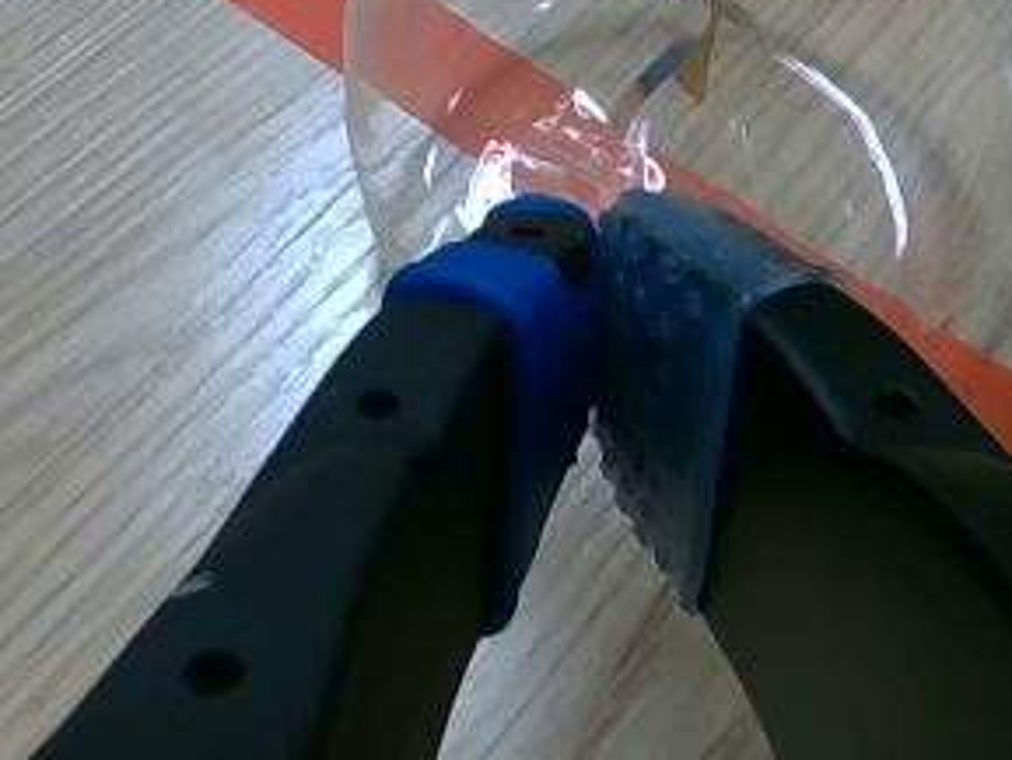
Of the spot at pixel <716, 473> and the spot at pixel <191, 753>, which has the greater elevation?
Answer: the spot at pixel <191, 753>
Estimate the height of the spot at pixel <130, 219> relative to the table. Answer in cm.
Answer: approx. 0.0 cm
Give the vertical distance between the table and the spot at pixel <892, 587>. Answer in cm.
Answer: approx. 8.2 cm
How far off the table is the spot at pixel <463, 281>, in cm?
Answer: approx. 7.2 cm
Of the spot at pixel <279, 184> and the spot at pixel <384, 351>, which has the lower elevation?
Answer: the spot at pixel <279, 184>
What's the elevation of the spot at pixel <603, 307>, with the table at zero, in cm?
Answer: approx. 5.6 cm
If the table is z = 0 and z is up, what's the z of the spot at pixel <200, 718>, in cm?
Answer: approx. 10.0 cm
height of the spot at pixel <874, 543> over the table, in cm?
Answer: approx. 8.2 cm
